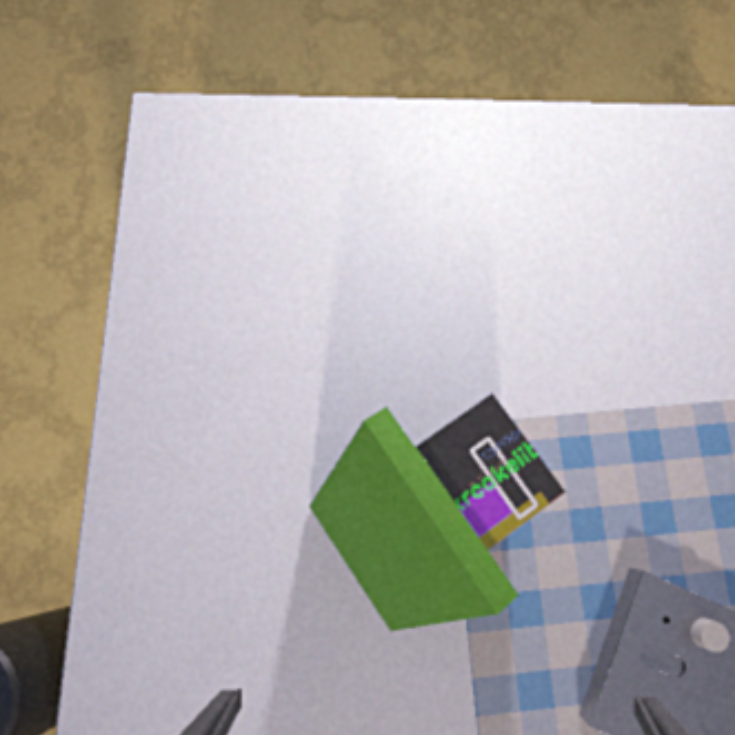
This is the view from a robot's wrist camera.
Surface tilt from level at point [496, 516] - 0°
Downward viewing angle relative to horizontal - 76°
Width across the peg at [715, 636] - 19 mm
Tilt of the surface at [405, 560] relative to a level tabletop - 71°
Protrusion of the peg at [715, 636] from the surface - 15 mm
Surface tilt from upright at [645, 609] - 89°
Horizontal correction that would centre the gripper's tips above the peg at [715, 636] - 203 mm
